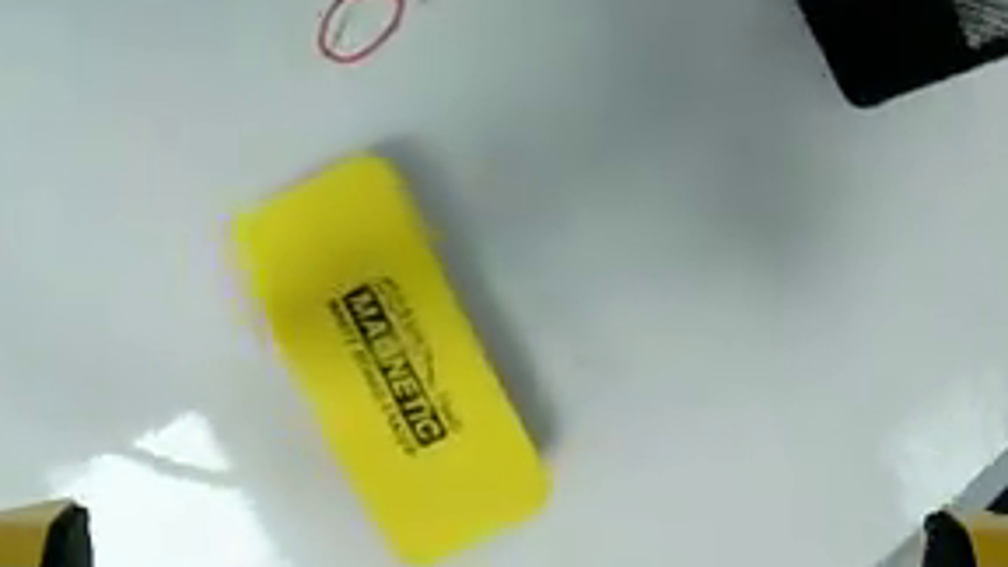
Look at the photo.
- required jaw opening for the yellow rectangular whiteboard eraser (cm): 5
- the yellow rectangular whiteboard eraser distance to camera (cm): 19
